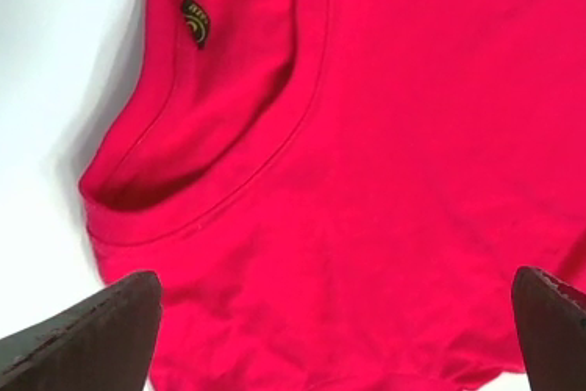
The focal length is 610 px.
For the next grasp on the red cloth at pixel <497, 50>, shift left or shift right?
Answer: It's right for the red cloth at pixel <497, 50>.
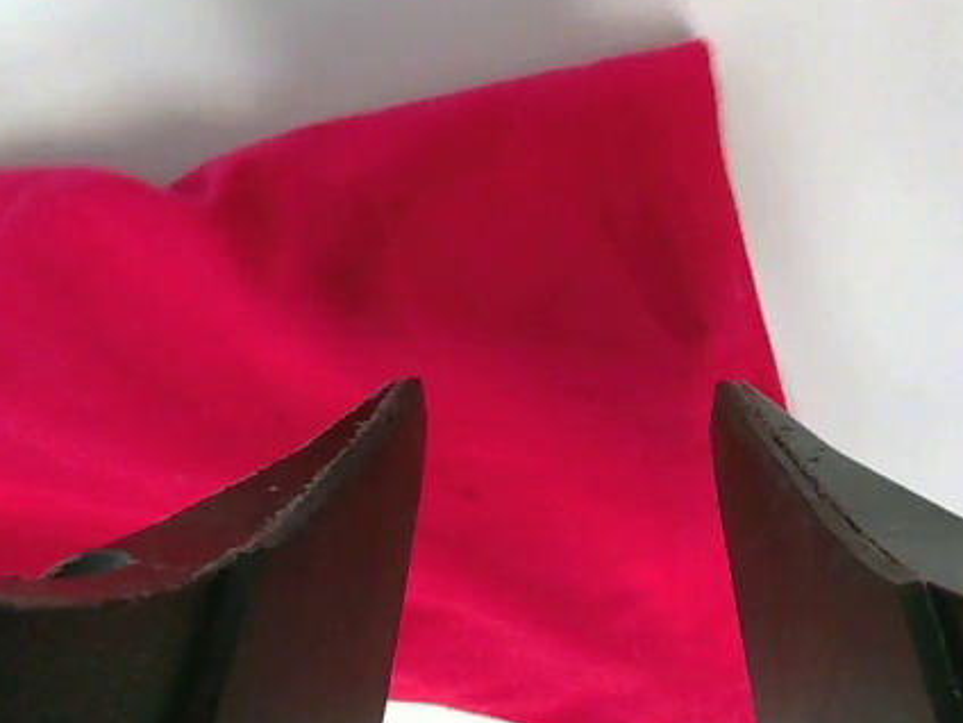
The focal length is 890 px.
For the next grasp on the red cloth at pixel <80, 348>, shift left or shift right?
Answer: It's left for the red cloth at pixel <80, 348>.
